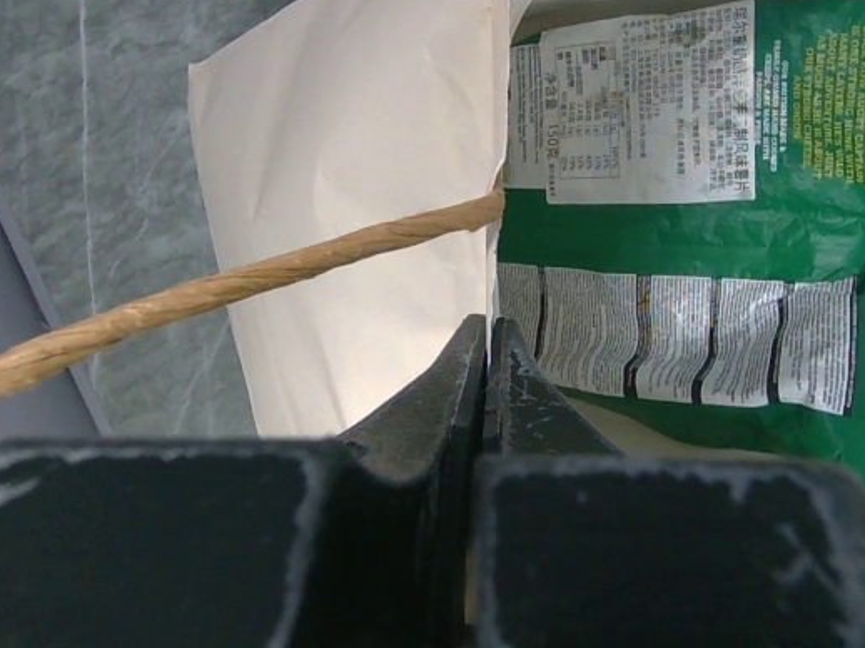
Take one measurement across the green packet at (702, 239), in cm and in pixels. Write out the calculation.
Actual span ≈ 17.1 cm
Endpoints: (695, 443), (710, 9)
Span in the image = sqrt((710 - 695)^2 + (443 - 9)^2) = 434 px
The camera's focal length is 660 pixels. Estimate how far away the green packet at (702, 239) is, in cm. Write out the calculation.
Depth = focal length * actual span / span in the image = 660 * 17.1 / 434 = 26.0 cm
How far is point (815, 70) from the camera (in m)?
0.24
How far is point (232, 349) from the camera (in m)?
0.43
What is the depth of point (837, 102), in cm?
24.5
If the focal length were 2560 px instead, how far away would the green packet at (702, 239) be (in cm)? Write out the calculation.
Depth = focal length * actual span / span in the image = 2560 * 17.1 / 434 = 100.9 cm
